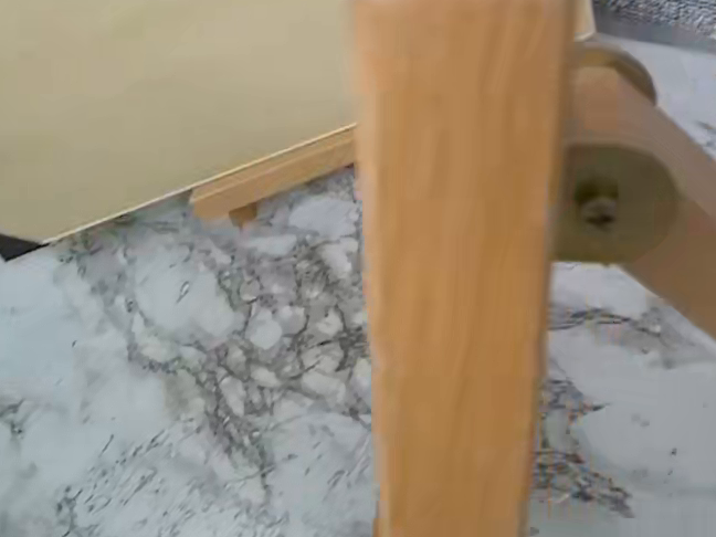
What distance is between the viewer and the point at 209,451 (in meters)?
0.491

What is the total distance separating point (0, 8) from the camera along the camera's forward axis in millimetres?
462

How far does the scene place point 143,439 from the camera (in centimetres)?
51.4

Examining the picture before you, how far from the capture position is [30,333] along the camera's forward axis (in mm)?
609

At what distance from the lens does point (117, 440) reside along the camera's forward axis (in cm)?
52.1

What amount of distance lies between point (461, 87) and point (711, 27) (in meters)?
0.578

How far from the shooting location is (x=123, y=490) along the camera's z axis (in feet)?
1.627

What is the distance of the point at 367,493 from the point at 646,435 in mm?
161

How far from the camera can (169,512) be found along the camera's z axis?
47.5 cm

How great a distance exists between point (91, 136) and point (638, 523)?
0.412m

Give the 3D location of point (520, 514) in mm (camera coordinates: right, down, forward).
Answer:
(15, 20, 65)

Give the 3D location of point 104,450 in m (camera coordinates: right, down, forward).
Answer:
(-0.160, 0.108, 0.520)

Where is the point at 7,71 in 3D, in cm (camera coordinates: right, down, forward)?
(-21.4, -11.7, 48.7)

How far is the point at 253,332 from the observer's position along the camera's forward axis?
1.766 feet

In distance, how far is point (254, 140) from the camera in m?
0.544
